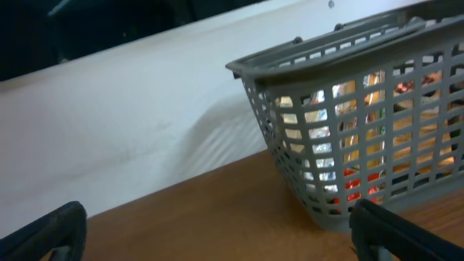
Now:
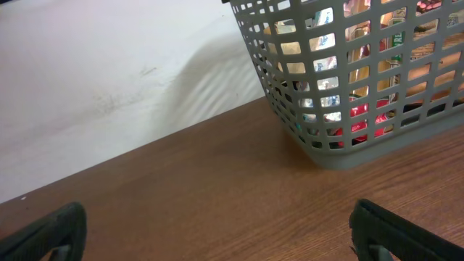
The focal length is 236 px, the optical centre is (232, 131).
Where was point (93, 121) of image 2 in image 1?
[109, 169]
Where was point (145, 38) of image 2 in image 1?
[163, 98]
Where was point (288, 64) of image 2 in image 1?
[291, 144]
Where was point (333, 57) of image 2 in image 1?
[329, 142]
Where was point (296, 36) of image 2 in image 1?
[298, 127]
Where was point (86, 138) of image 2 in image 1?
[101, 185]
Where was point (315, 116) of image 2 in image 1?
[314, 186]
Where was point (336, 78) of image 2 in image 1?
[331, 159]
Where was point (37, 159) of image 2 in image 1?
[52, 204]
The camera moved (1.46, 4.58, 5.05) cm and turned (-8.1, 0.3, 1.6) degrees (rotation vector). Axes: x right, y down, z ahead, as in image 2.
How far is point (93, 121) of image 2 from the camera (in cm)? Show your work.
Same point in image 1: (109, 169)
Lens distortion: small
With the camera's turn undone = (109, 169) rotated by (8.1, -0.3, -1.6) degrees = (110, 139)
Shift in y = 139 - 121 = 18 px
Pixels from centre = 139 - 131 = 8 px
Depth = (focal length * move down - pixels from centre * move ahead) / shift = (236 * 4.58 - 8 * 5.05) / 18 = (1080.88 - 40.4) / 18 = 1040.48 / 18 = 57.8 cm
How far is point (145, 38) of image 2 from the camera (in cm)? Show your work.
Same point in image 1: (163, 98)
Lens distortion: small
With the camera's turn undone = (163, 98) rotated by (8.1, -0.3, -1.6) degrees = (158, 65)
Shift in y = 65 - 38 = 27 px
Pixels from centre = 65 - 131 = -66 px
Depth = (focal length * move down - pixels from centre * move ahead) / shift = (236 * 4.58 - (-66) * 5.05) / 27 = (1080.88 - (-333.3)) / 27 = 1414.18 / 27 = 52.4 cm
